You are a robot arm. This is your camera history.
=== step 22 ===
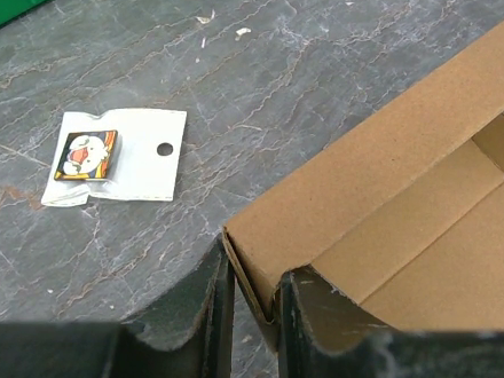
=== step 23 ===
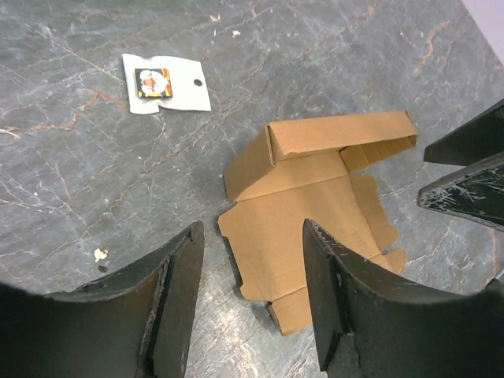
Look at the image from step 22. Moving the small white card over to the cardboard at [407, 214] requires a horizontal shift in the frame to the right.
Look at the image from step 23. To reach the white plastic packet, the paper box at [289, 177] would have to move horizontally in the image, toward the left.
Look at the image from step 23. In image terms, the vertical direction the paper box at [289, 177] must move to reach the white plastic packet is up.
